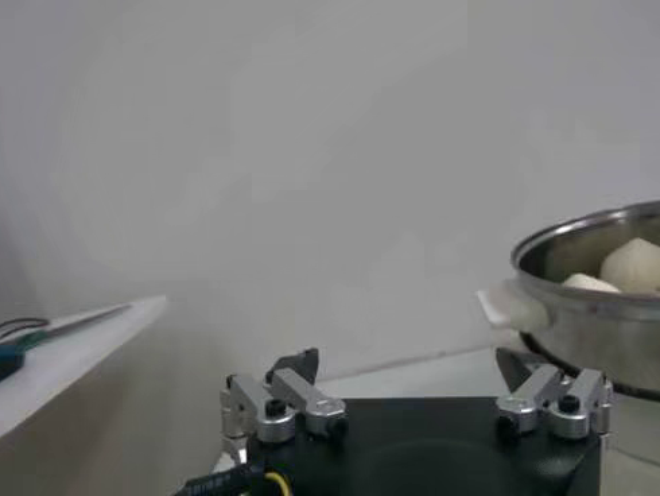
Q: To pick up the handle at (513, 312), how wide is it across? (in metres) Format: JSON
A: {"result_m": 0.042}
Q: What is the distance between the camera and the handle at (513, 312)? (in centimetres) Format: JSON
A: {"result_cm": 35.4}
